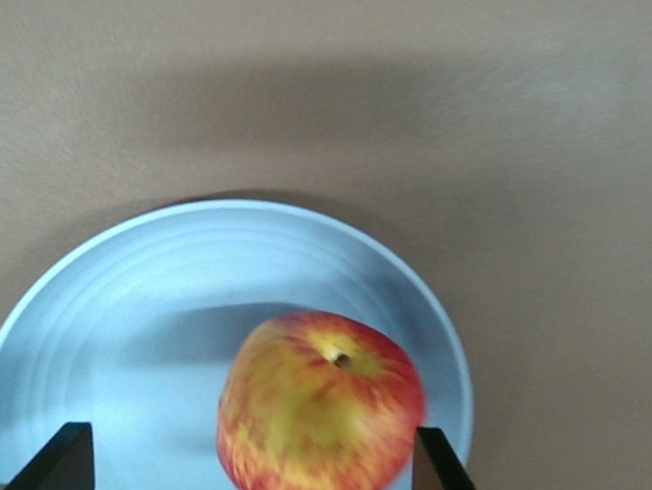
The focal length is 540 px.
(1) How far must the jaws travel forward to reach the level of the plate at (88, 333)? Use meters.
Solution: about 0.050 meters
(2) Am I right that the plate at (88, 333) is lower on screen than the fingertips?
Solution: no
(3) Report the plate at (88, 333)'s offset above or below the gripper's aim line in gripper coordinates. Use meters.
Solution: 0.027 meters up
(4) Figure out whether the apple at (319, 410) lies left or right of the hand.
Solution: right
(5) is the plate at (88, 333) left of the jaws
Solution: yes
